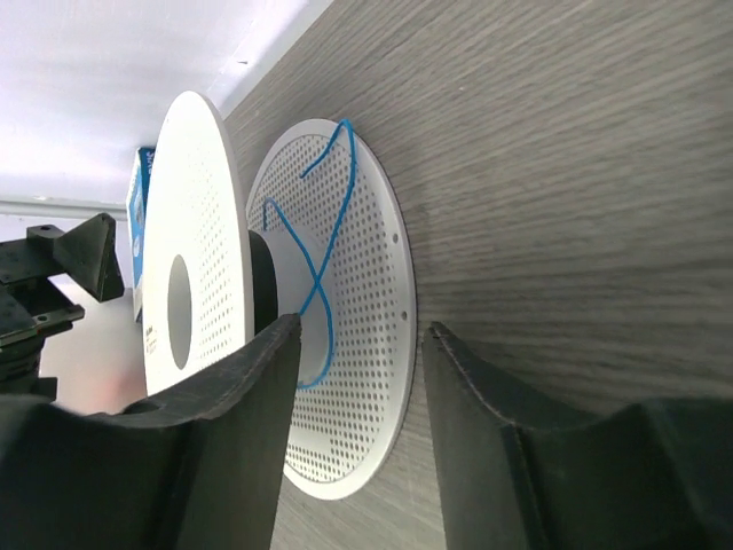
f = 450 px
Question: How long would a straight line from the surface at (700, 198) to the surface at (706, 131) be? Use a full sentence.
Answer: Taking depth into account, the surface at (700, 198) and the surface at (706, 131) are 1.4cm apart.

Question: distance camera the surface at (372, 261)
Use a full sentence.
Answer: Seen from the camera, the surface at (372, 261) lies at a depth of 19.4cm.

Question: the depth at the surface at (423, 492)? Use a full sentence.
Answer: The distance from the camera to the surface at (423, 492) is 16.7cm.

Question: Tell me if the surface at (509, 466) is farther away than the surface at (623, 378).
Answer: no

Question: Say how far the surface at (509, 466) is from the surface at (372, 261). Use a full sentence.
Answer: As the crow flies, the surface at (509, 466) to the surface at (372, 261) is 13.8cm.

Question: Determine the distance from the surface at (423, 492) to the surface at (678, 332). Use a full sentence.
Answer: The segment joining the surface at (423, 492) and the surface at (678, 332) has a length of 10.9cm.

